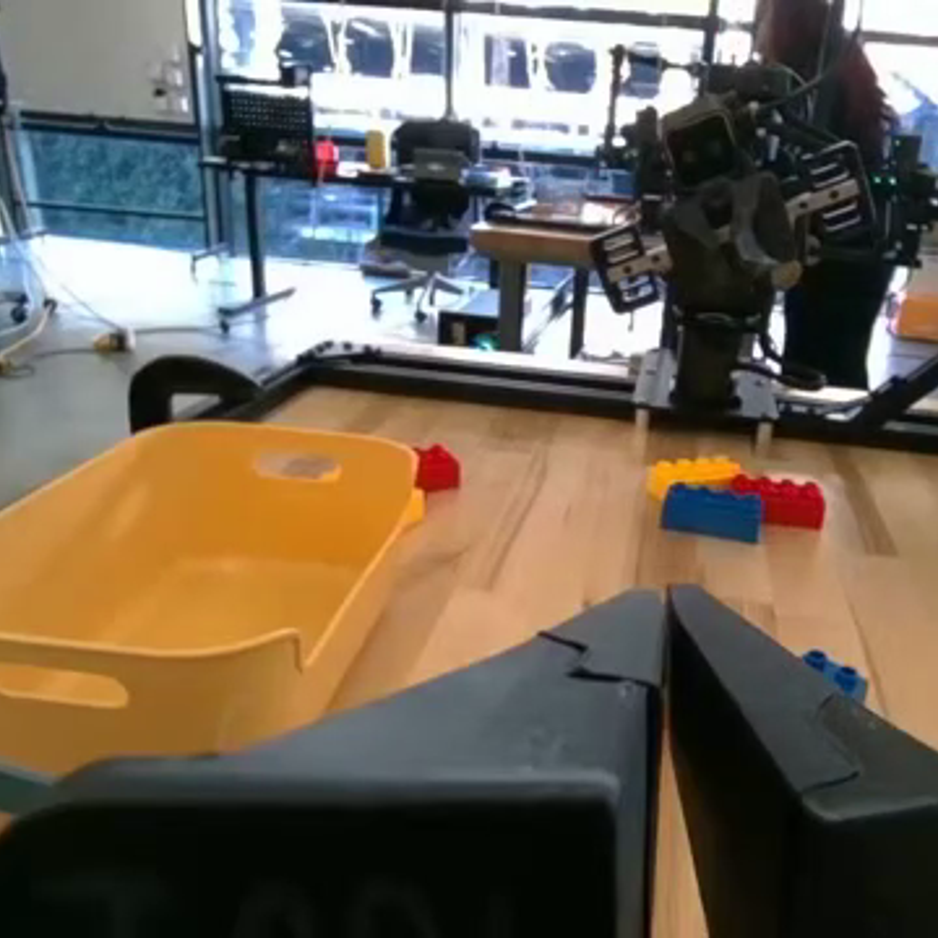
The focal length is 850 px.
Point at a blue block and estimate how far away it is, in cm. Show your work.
Location: (715, 511)
Edge pixels: (662, 505), (760, 520)
Size in the image = sqrt((760 - 662)^2 + (520 - 505)^2) = 99 px
Actual size: about 6.4 cm
Distance = focal length * actual size / size in the image = 850 * 6.4 / 99 = 54.9 cm
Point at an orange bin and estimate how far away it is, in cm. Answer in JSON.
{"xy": [136, 621], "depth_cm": 40.3}
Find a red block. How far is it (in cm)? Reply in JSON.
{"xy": [795, 509], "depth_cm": 57.2}
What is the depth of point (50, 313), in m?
3.694
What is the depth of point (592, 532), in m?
0.542
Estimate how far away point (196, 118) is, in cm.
435.0
